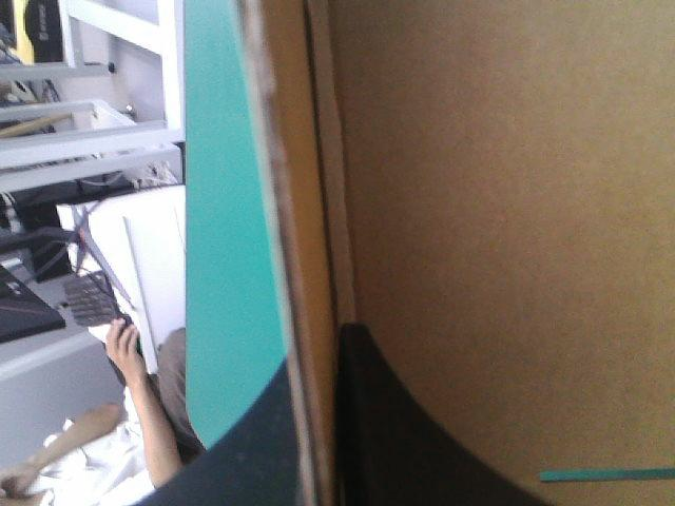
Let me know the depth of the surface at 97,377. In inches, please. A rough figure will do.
Somewhere near 103 inches.
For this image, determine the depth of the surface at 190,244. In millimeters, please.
496 millimeters, roughly.
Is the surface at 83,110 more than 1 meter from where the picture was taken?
yep
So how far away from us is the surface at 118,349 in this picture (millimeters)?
The surface at 118,349 sits about 1285 millimeters away.
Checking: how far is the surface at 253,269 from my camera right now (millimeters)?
Roughly 422 millimeters from the viewpoint.
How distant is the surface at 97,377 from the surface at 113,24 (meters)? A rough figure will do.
About 1.66 meters.
